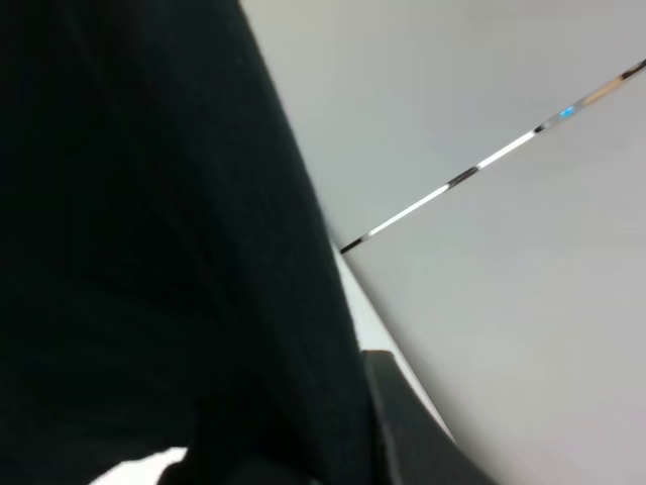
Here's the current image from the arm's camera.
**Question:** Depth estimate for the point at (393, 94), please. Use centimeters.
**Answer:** It's about 68.5 centimeters away.

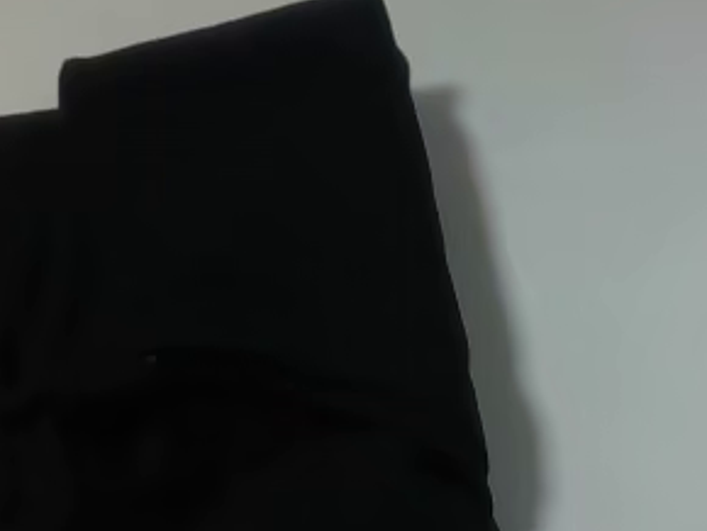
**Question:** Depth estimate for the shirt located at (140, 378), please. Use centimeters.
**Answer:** It's about 42.1 centimeters away.

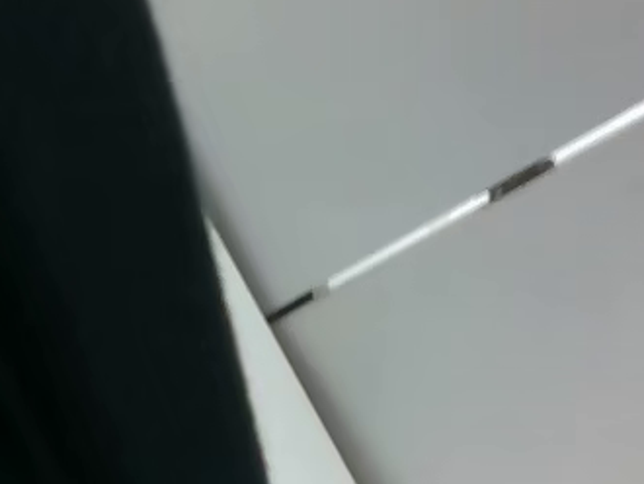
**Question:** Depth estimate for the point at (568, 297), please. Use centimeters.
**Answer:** It's about 67.8 centimeters away.

